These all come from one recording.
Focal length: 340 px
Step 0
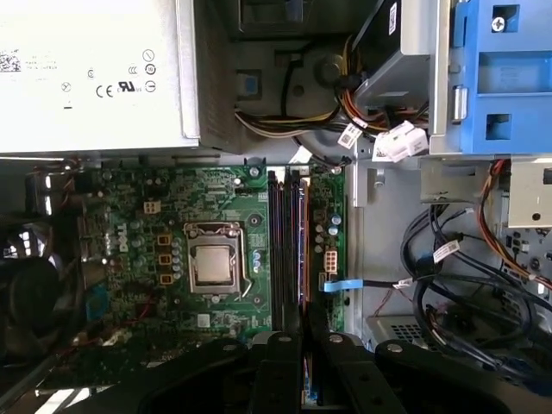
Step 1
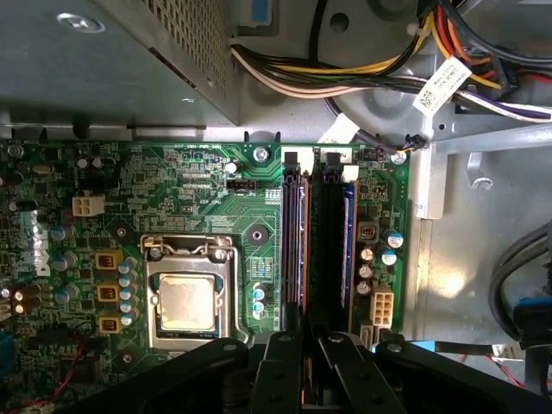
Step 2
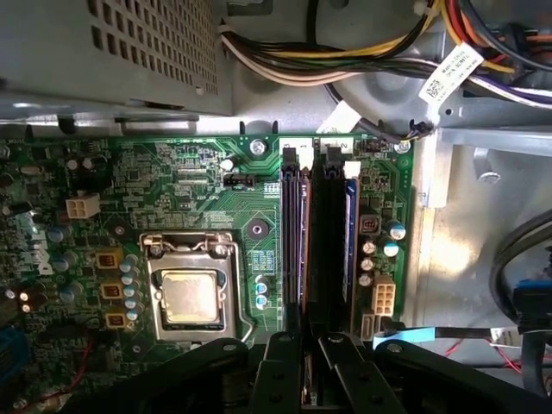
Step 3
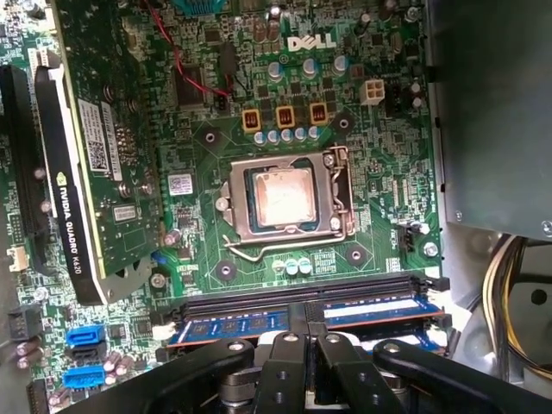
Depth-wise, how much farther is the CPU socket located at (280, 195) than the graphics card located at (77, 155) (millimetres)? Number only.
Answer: 69
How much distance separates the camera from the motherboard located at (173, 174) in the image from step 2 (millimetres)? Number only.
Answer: 177
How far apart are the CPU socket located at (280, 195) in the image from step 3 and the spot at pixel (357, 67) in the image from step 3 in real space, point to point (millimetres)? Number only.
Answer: 82
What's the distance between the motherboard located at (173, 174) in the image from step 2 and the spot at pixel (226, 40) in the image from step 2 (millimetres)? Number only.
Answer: 70
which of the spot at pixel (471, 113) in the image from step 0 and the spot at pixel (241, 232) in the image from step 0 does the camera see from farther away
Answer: spot at pixel (241, 232) in the image from step 0
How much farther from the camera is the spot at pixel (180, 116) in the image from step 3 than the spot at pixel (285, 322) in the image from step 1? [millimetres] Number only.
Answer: 42
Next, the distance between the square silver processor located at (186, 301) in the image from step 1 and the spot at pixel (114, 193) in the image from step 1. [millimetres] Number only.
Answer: 71
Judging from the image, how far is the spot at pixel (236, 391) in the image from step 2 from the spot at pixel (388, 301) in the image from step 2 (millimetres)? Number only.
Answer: 108
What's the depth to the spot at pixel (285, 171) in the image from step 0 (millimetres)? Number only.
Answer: 295
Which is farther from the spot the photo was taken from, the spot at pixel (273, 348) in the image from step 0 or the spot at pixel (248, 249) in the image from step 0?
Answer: spot at pixel (248, 249) in the image from step 0
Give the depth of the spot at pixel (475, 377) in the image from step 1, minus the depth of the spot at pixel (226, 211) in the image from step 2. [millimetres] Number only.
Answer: -96
